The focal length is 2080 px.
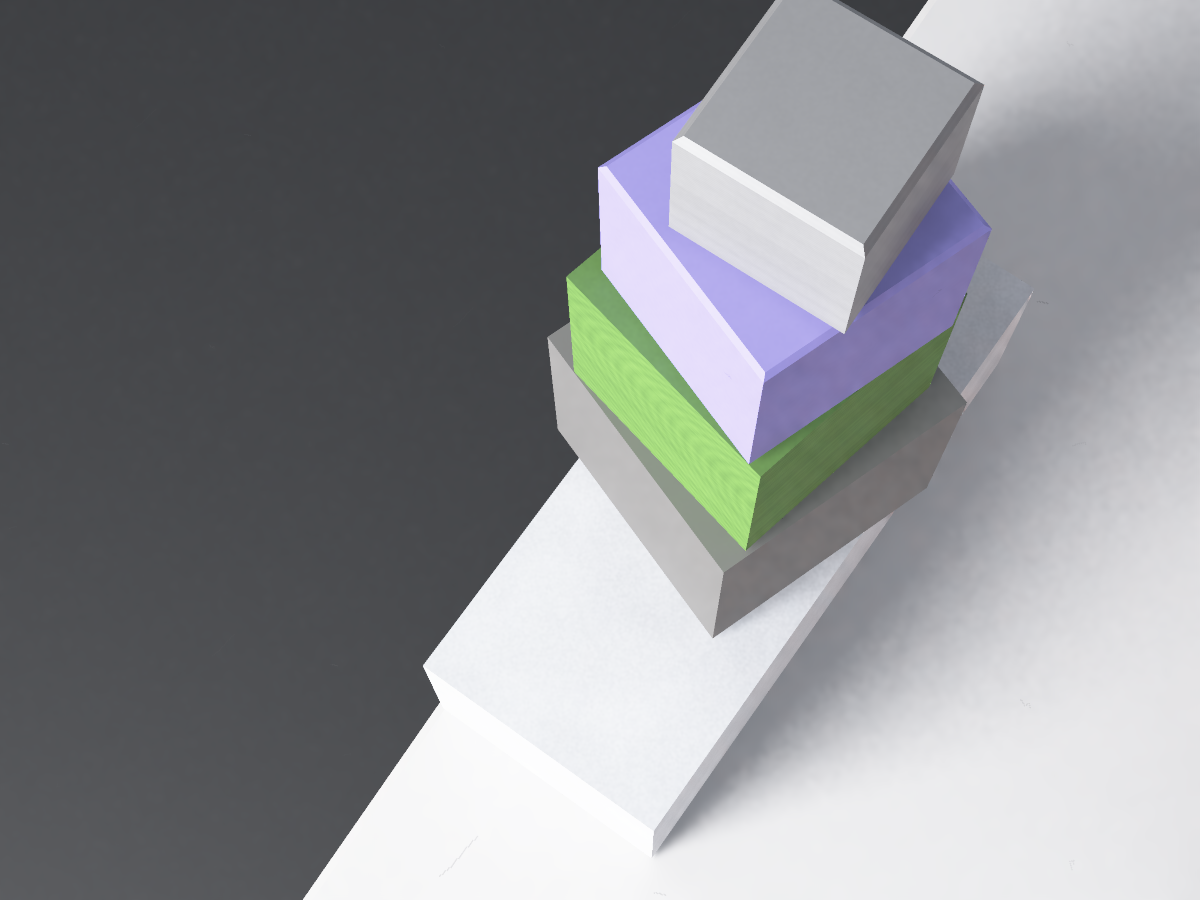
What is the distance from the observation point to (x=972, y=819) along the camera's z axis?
16.50 inches

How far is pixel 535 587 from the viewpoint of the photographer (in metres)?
0.39

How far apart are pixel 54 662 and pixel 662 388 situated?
86.3cm

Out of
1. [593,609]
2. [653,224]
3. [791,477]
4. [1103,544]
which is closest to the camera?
[653,224]

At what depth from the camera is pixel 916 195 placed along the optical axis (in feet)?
0.82

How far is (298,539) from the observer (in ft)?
3.70

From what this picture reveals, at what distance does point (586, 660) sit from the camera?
386 millimetres

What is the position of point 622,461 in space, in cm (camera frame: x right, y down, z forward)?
(0.4, 0.2, 36.0)

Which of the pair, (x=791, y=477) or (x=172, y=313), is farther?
(x=172, y=313)

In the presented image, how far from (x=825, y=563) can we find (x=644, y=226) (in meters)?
0.13

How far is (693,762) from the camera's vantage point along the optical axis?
1.247ft

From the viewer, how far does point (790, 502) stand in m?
0.34

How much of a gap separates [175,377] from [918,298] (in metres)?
0.92

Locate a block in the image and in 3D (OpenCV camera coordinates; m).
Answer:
(819, 154), at (0.026, -0.035, 0.245)

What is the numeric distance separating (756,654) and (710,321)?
5.05 inches

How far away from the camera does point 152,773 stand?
109.1 cm

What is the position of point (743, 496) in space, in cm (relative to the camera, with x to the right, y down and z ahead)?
(2.2, 0.7, 31.6)

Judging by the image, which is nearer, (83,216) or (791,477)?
(791,477)
